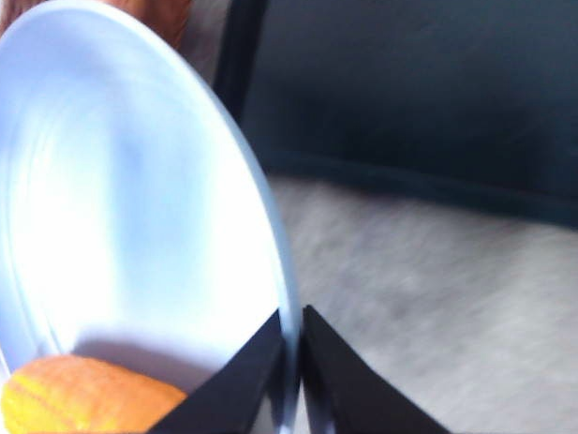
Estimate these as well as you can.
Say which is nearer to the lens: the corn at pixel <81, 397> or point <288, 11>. corn at pixel <81, 397>
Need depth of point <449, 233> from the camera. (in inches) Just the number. 7.8
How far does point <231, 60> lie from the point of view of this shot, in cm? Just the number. 28.3
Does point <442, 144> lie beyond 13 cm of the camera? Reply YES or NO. YES
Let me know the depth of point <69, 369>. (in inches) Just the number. 6.8
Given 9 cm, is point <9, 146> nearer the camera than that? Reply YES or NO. NO
